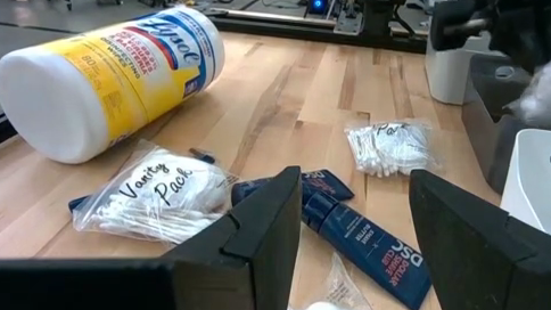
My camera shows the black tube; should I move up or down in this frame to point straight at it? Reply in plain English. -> Down in the wrist-cam view.
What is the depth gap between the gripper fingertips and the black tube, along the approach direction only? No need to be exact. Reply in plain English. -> It's 122 mm.
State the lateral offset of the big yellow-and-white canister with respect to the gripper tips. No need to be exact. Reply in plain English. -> I'd say 198 mm to the left.
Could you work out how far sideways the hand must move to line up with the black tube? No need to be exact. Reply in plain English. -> Approximately 16 mm to the right.
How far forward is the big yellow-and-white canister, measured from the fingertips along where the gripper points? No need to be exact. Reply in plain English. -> 211 mm more.
